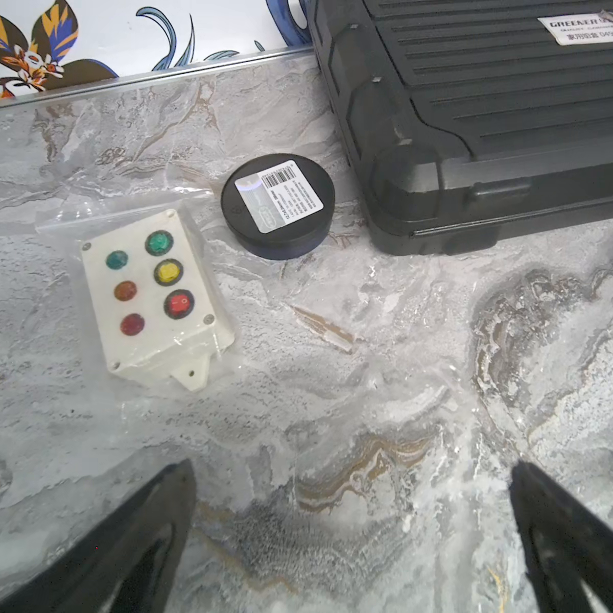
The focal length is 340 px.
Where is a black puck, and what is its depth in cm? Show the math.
Pixel: (293, 239)
Opposite edges: (221, 206), (333, 206)
Size in pixels = 333 - 221 = 112 px
True size: about 8.0 cm
Distance from the camera = focal length * true size / size in pixels = 340 * 8.0 / 112 = 24.3 cm
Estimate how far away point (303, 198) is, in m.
0.251
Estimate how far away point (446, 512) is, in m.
0.180
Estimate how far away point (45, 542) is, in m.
0.169
